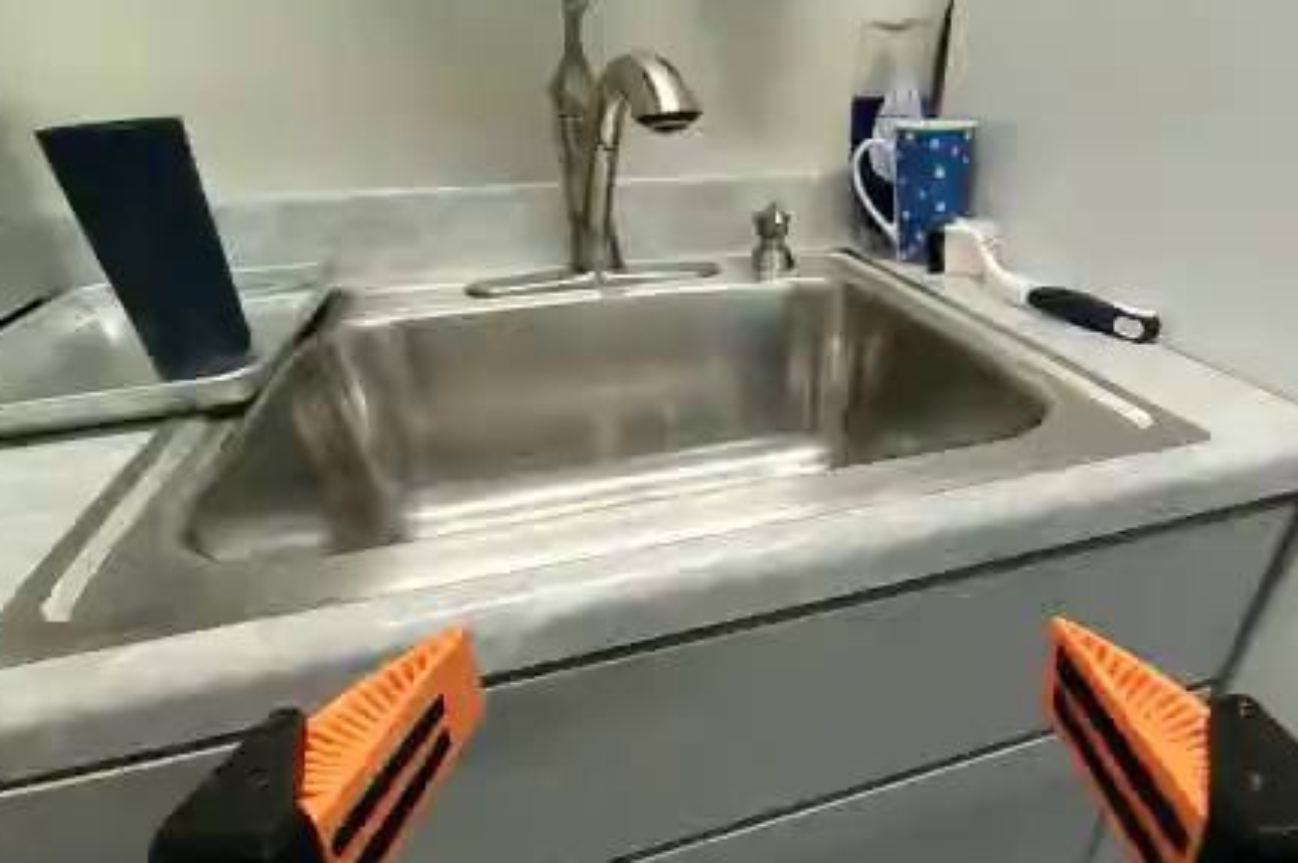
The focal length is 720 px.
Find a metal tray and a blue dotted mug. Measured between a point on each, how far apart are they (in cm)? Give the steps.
Metal tray: at (58, 369), depth ≈ 53.3 cm
Blue dotted mug: at (931, 152), depth ≈ 74.7 cm
Difference across the image ≈ 74.8 cm
Depth difference = 74.7 − 53.3 = 21.4 cm
Distance = √(difference across the image² + depth difference²) = √(74.8² + 21.4²) = 77.8 cm
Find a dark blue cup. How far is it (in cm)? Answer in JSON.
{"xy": [128, 173], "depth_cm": 48.7}
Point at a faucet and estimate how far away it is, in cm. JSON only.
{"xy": [638, 89], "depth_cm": 52.9}
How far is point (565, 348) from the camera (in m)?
0.733
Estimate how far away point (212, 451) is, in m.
0.444
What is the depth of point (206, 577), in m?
0.336
